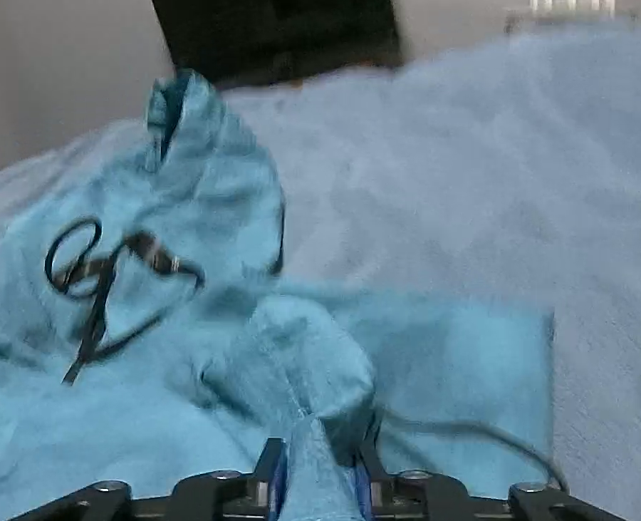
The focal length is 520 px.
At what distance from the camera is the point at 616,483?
0.488 ft

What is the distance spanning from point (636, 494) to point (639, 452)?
0.057 ft

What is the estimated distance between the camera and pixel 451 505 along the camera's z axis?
0.084 meters

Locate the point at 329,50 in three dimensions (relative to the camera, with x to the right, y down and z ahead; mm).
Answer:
(32, -719, 1763)

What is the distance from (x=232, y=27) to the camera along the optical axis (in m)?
1.823

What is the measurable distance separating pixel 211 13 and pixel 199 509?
2.015 metres

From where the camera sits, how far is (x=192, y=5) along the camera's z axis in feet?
5.987

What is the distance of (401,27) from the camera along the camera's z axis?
1.709 m

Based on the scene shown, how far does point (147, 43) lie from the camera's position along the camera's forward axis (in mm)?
2032

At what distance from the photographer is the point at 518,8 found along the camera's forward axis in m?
1.562

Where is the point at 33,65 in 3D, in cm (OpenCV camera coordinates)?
(-133.7, -97.2, 221.5)

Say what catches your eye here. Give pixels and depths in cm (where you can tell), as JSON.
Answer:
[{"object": "hoodie", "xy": [315, 470]}, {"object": "black TV", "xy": [272, 13], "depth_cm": 175.8}]

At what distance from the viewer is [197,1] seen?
5.941ft
